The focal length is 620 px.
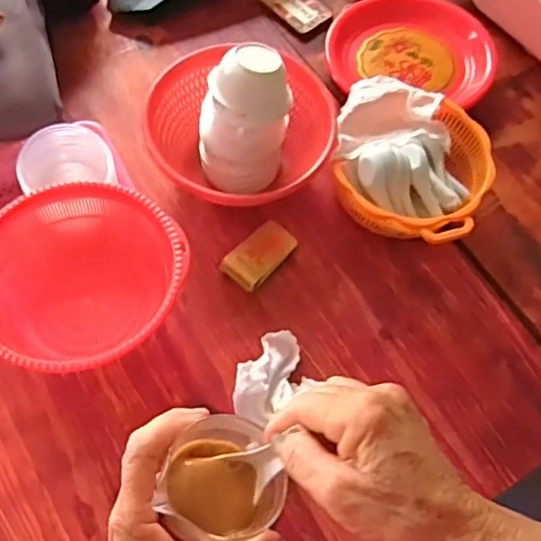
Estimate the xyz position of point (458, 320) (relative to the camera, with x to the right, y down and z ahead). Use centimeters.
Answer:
(24.6, 7.0, 84.6)

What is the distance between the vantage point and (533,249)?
89.4 cm

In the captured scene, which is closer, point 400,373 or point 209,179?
point 400,373

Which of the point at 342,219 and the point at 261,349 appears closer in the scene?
the point at 261,349

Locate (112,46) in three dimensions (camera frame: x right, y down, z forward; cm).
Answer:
(-26.1, -36.2, 101.4)

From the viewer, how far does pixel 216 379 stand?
0.776m

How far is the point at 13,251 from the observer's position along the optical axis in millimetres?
707

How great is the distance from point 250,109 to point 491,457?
1.712 ft

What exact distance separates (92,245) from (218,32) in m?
0.467

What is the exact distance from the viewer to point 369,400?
0.960 ft

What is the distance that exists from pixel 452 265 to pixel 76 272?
0.501 meters

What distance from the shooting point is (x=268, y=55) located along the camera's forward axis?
2.574 feet

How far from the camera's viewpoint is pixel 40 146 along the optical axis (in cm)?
75.3

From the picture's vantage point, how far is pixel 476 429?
78.1 cm

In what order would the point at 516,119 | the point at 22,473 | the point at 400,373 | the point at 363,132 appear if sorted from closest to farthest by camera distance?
the point at 22,473 → the point at 400,373 → the point at 363,132 → the point at 516,119

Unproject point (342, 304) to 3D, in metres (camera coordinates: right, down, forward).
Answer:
(0.093, 0.048, 0.835)

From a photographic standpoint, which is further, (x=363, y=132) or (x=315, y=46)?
(x=315, y=46)

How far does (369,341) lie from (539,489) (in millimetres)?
465

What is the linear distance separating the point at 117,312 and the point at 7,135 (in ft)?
1.031

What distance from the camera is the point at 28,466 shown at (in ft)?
2.330

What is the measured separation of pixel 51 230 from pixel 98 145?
124 mm

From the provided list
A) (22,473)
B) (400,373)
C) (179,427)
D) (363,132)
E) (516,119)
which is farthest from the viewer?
(516,119)

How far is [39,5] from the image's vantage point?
89.2cm
